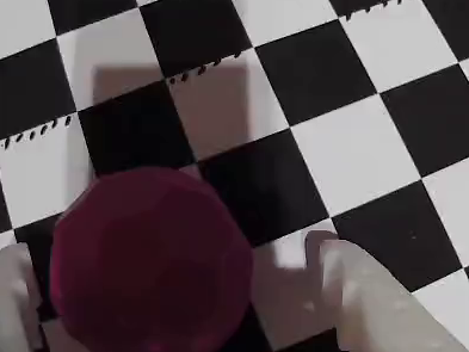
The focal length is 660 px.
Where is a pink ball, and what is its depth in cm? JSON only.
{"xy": [152, 260], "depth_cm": 9.3}
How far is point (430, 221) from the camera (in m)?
0.125
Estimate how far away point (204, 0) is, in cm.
14.3
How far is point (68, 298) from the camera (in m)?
0.093
